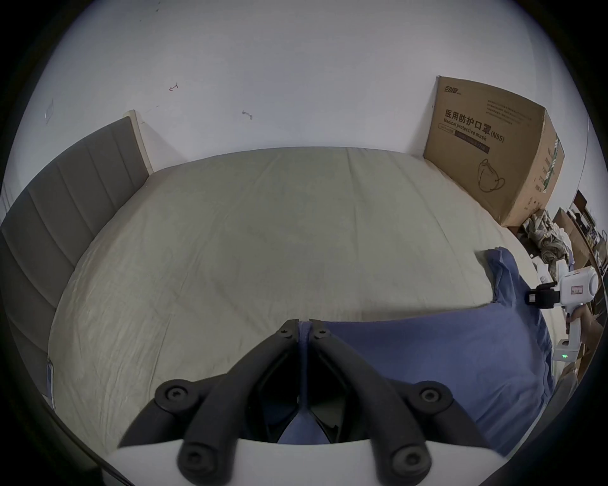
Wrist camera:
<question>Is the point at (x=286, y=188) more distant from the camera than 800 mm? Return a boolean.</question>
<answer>False</answer>
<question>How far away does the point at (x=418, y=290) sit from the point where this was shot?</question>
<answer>241 mm.</answer>
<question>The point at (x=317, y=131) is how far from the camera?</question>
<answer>713 mm.</answer>
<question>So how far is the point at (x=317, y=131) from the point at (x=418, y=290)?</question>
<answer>762 mm.</answer>
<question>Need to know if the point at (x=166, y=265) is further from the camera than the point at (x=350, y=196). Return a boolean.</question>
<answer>False</answer>
